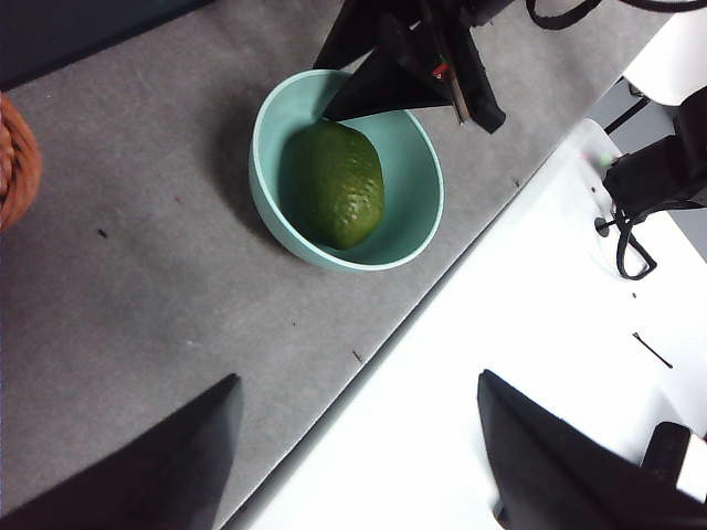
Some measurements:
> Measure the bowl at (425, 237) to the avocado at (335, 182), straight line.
About 5.9 centimeters
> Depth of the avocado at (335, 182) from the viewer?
About 27.8 centimeters
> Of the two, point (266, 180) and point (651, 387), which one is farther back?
Point (651, 387)
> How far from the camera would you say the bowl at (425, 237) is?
About 28.2 centimeters
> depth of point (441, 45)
About 25.3 centimeters
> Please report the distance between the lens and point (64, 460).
About 22.8 centimeters
